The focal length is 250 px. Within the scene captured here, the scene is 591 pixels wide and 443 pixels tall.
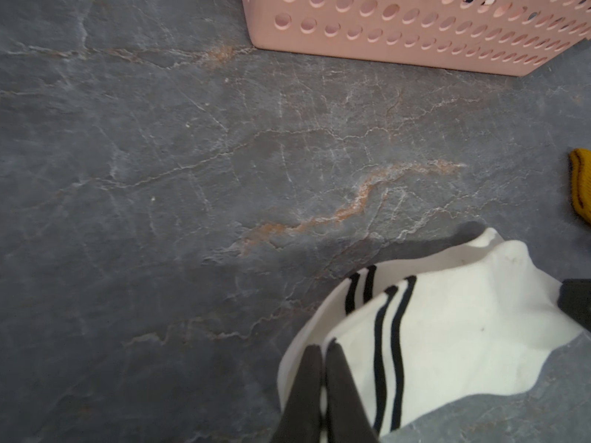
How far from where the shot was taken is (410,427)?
132 millimetres

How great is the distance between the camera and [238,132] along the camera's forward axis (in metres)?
0.140

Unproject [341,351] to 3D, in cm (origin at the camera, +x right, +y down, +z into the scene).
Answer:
(1.7, 4.2, 8.6)

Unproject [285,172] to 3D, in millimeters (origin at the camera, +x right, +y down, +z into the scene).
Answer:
(-5, -26, 142)

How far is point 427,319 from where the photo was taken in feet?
0.425

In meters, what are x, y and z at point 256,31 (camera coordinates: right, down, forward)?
(-0.021, -0.099, 0.140)

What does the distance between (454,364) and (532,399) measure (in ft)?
0.274

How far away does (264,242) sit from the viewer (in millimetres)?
132

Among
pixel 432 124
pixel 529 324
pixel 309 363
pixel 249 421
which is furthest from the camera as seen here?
pixel 432 124

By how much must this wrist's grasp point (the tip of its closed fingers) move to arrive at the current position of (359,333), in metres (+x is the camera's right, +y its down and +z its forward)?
(0.020, -0.002, 0.015)

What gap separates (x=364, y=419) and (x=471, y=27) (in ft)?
0.698

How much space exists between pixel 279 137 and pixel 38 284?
12.0 cm

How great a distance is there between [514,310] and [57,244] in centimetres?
23.7

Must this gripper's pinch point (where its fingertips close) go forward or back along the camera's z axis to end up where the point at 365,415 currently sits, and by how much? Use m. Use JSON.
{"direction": "back", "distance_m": 0.034}

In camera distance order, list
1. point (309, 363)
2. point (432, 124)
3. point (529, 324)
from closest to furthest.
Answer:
point (309, 363)
point (529, 324)
point (432, 124)

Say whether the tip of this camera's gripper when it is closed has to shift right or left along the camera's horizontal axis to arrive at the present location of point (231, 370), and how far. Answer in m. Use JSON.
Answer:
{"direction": "left", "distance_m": 0.037}

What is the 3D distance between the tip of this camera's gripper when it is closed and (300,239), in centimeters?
5.8

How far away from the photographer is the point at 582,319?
4.78 inches

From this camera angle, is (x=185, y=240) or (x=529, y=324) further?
(x=529, y=324)

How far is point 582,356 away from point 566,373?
0.085 ft

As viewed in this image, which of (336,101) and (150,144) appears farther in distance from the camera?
(336,101)

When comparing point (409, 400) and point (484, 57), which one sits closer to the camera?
point (409, 400)

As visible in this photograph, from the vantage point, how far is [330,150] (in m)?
0.154

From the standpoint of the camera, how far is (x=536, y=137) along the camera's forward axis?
21.8cm

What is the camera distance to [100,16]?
133 mm

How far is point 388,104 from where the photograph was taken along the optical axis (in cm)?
17.4

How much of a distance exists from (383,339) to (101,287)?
4.97 inches
